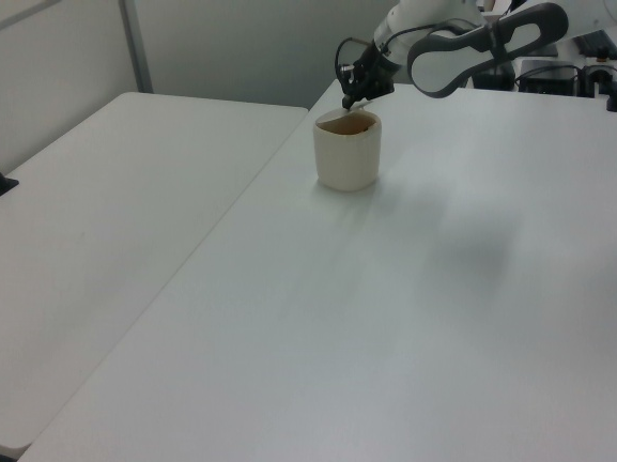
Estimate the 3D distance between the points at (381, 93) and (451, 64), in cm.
29.6
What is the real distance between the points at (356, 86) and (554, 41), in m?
0.420
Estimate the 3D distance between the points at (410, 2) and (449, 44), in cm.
12.9
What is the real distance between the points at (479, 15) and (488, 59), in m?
0.135
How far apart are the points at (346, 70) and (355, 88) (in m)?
0.047
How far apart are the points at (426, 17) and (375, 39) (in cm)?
11.7
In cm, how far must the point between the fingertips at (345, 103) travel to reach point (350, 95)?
3.5
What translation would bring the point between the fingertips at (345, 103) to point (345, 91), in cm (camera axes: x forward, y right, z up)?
-5.7, -0.4, 1.0
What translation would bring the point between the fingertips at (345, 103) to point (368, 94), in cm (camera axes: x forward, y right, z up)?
-3.9, 4.2, 0.8
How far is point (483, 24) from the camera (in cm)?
108.9
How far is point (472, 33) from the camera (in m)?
0.996
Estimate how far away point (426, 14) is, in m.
1.080
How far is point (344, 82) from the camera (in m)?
1.273
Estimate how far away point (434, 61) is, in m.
1.030
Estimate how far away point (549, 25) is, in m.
0.929
